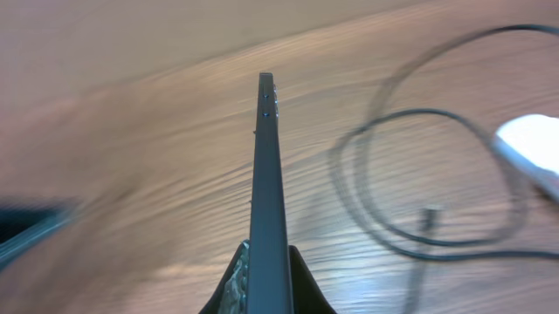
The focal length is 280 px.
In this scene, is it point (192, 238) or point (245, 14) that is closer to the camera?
point (192, 238)

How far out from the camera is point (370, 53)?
1.502 feet

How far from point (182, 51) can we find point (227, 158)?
0.25 m

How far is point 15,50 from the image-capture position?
0.48 meters

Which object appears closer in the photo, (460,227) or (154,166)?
(460,227)

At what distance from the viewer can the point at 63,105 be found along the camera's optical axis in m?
0.55

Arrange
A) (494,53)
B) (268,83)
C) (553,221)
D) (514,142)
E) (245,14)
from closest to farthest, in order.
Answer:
(268,83) < (553,221) < (514,142) < (494,53) < (245,14)

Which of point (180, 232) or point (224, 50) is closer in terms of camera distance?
point (180, 232)

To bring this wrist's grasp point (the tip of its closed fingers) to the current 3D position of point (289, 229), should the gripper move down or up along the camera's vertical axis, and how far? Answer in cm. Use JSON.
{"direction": "down", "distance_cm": 5.1}

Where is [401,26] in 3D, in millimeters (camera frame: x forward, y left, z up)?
(477, -211, 220)

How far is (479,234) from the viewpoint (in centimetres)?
28.8

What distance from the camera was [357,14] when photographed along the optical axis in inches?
20.03

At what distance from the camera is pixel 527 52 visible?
398 mm

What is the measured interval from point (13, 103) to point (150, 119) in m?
0.32

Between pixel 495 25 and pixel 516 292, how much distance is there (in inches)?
15.46

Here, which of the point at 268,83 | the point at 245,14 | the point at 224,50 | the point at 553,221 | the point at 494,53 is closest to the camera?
the point at 268,83

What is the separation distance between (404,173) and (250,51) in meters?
0.35

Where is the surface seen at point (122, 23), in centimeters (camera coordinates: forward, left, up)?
(46.7, 25.6, 21.9)

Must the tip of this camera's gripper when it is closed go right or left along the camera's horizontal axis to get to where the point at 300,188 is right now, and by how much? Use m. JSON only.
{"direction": "right", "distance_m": 0.030}

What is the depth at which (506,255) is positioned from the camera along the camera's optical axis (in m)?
0.27

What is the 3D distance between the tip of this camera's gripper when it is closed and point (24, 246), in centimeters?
19.5

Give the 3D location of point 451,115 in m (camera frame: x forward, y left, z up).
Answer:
(0.369, -0.228, 0.053)

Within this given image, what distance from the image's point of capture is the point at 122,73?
540mm

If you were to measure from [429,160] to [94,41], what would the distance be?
55.5 centimetres

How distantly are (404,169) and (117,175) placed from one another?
40.4 centimetres

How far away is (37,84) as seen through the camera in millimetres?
531

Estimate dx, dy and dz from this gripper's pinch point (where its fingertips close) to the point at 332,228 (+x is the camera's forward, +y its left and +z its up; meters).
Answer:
(0.226, -0.063, -0.047)
